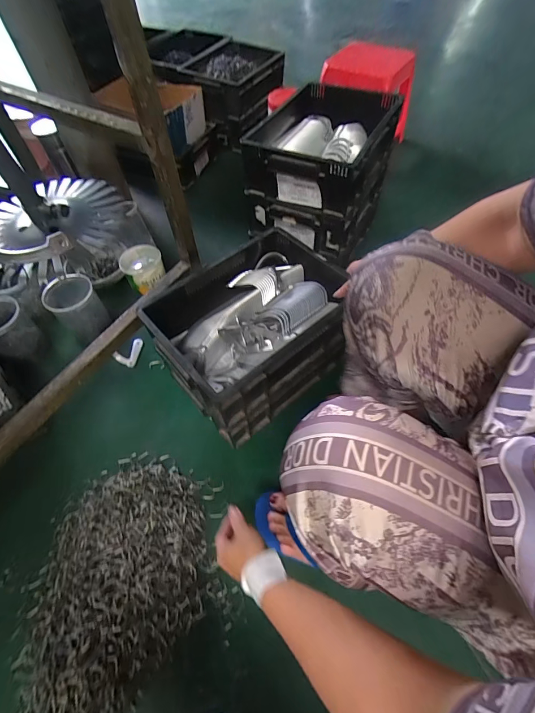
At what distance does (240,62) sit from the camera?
1.188 metres

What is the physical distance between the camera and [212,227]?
1.094m

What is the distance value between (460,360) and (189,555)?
1.671 feet

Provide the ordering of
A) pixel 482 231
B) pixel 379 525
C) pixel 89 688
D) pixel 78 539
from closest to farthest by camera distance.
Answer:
pixel 379 525 < pixel 482 231 < pixel 89 688 < pixel 78 539

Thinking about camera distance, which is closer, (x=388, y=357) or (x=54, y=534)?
(x=388, y=357)

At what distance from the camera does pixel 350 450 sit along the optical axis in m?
0.243

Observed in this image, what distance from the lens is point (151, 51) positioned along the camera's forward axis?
1.176 metres

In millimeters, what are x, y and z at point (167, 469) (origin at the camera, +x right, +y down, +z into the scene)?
(-189, 214, 652)

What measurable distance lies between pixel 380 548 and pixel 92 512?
0.505 m

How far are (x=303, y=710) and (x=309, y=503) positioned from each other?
44.1cm

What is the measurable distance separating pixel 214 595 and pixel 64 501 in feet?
1.058

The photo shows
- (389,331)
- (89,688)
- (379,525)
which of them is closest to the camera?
(379,525)

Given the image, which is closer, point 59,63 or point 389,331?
point 389,331

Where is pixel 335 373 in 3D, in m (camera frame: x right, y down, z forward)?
(0.152, 0.038, 0.771)

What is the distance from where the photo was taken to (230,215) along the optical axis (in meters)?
1.238

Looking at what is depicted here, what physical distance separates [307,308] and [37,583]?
652 millimetres

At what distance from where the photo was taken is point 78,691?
443 millimetres

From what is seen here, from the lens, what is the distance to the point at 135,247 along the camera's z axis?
863mm

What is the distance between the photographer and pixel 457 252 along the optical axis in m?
0.307

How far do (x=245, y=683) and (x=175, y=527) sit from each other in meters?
0.235

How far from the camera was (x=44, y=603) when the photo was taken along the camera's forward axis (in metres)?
0.546

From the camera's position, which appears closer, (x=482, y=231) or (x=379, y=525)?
(x=379, y=525)

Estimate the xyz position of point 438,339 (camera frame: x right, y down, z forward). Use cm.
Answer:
(15.2, -1.5, 30.7)
